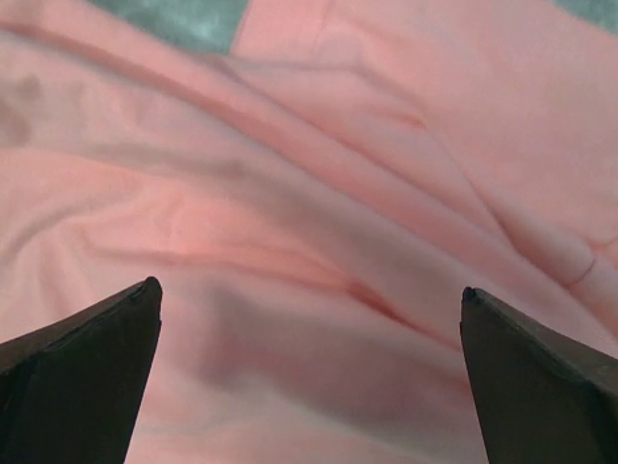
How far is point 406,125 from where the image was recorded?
196 millimetres

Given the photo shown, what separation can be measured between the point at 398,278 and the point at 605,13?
0.421 ft

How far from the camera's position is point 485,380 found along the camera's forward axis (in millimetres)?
124

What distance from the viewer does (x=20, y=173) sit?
8.01 inches

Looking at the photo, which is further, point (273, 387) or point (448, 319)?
point (273, 387)

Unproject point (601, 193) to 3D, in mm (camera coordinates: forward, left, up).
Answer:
(195, -113, 15)

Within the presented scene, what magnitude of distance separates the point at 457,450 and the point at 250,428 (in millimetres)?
83

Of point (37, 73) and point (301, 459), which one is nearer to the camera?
point (37, 73)

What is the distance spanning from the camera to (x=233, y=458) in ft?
0.697

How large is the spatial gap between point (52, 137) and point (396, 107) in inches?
4.97

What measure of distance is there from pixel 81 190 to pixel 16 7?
0.218 ft

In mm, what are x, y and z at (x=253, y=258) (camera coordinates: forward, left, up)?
(203, 21, -10)

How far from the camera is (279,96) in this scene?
7.74 inches

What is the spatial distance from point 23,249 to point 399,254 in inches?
5.77

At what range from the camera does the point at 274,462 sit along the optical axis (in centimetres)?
21.2

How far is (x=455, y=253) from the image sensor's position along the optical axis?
0.174m

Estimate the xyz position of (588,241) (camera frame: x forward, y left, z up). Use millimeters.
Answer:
(198, -109, -4)

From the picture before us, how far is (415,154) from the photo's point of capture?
19.6 cm

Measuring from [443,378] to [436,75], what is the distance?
0.365ft

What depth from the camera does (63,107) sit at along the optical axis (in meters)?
0.168

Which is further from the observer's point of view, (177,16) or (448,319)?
(177,16)
